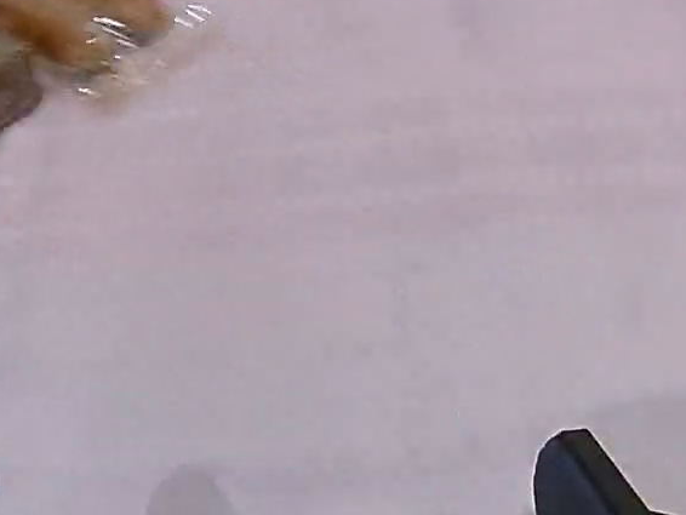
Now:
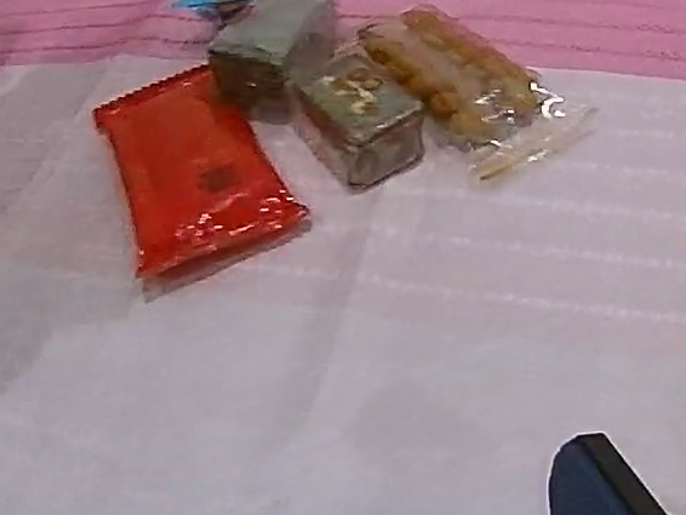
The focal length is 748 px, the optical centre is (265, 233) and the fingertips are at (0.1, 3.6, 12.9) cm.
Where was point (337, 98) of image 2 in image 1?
out of view
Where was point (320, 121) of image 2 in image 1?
out of view
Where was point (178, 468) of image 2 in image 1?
out of view
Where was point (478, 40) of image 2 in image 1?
out of view
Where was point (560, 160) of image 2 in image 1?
[192, 68]
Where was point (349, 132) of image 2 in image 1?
out of view
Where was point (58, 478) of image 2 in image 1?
out of view
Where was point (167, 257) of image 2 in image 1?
out of view
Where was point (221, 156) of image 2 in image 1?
out of view
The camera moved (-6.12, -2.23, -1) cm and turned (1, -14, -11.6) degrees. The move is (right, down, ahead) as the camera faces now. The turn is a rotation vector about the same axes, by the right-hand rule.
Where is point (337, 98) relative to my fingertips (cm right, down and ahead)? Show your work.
Match in image 1: out of view, so can't triangulate
Estimated depth ≈ 26.9 cm
Right of the camera = (x - centre x) * depth / focal length = (337 - 265) * 26.9 / 748 = 2.6 cm
Down from the camera = (y - centre y) * depth / focal length = (98 - 233) * 26.9 / 748 = -4.9 cm
From the fingertips = (right, down, depth) - fingertips = (2.6, -4.9, 26.9) - (0.1, 3.6, 12.9) = (2.5, -8.5, 14.0) cm
Between the fingers? no
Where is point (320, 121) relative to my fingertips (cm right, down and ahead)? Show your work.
Match in image 1: out of view, so can't triangulate
Estimated depth ≈ 27.1 cm
Right of the camera = (x - centre x) * depth / focal length = (320 - 265) * 27.1 / 748 = 2.0 cm
Down from the camera = (y - centre y) * depth / focal length = (121 - 233) * 27.1 / 748 = -4.1 cm
From the fingertips = (right, down, depth) - fingertips = (2.0, -4.1, 27.1) - (0.1, 3.6, 12.9) = (1.9, -7.7, 14.2) cm
Between the fingers? no
